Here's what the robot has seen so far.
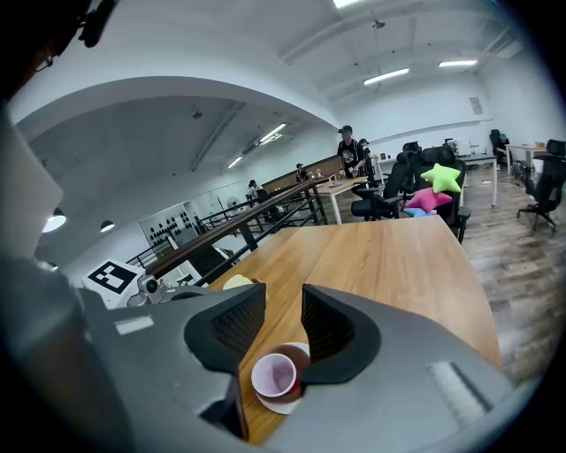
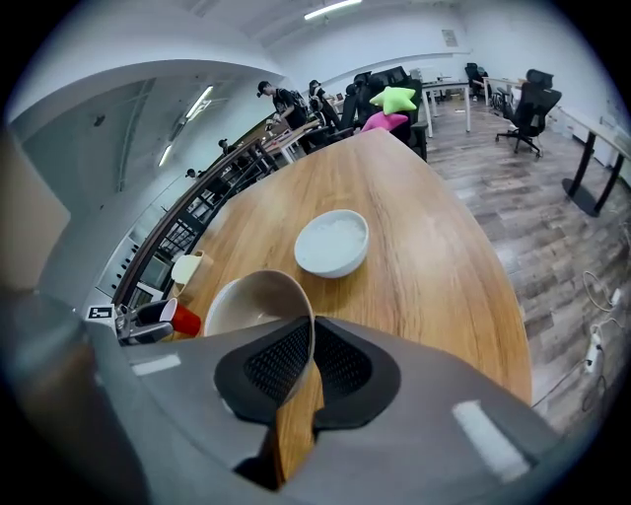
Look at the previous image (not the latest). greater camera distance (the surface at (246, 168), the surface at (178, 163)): the surface at (246, 168)
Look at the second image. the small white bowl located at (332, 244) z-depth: 0.2 m
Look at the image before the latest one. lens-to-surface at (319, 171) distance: 5.4 m
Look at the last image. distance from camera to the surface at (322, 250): 0.2 m
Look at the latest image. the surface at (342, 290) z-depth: 0.2 m
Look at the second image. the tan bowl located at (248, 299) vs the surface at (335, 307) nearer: the tan bowl located at (248, 299)
